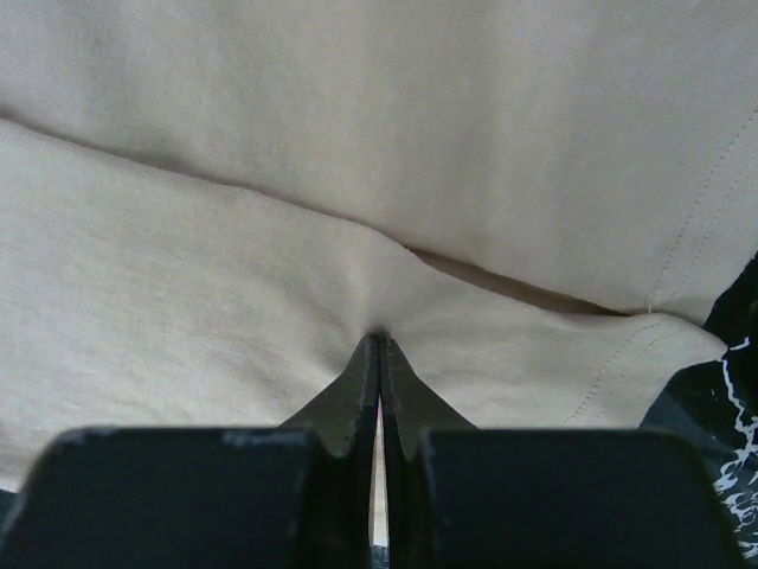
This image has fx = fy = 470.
For alignment with the tan cloth at (564, 147), would you move the gripper left or right?
Answer: Confirmed: right.
What's the camera depth reading for the tan cloth at (564, 147) (centimetres)?
Answer: I'd estimate 13.1 cm.
